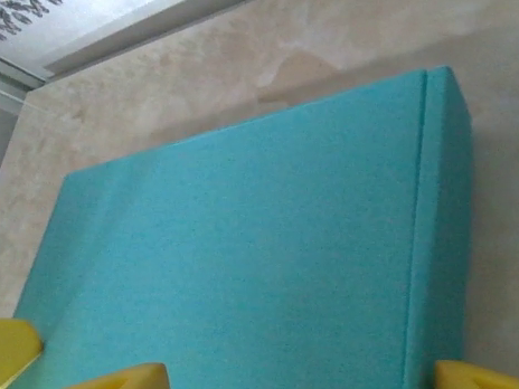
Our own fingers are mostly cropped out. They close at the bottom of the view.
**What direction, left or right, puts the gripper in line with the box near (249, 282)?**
left

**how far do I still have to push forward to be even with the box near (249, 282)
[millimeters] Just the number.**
38

